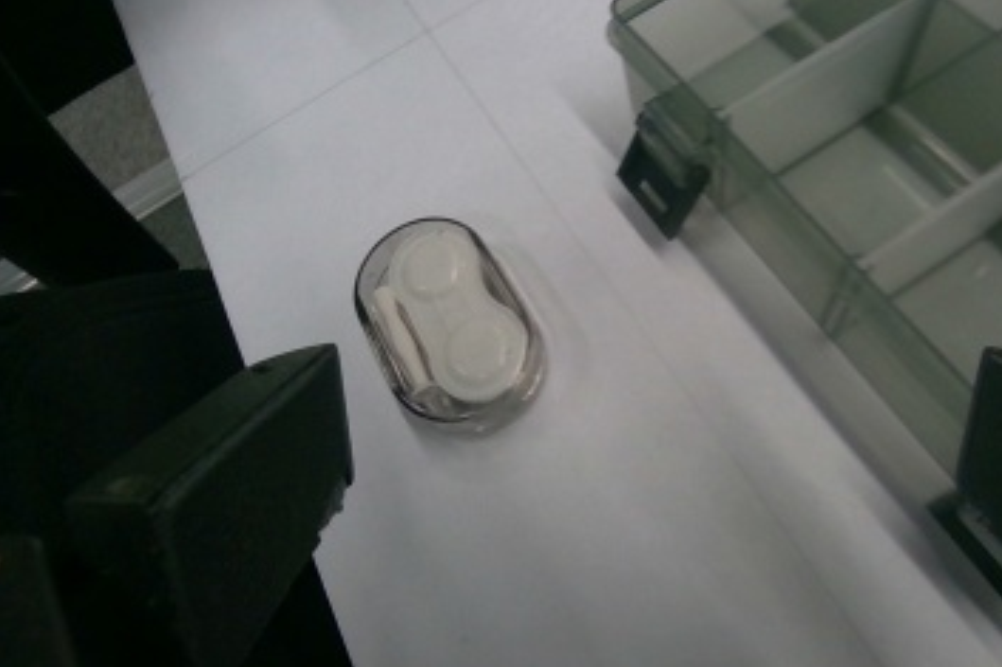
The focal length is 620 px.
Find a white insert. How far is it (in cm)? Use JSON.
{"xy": [452, 336], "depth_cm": 16.4}
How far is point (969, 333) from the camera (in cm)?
15.6
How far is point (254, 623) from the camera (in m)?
0.067
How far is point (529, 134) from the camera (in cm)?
20.5
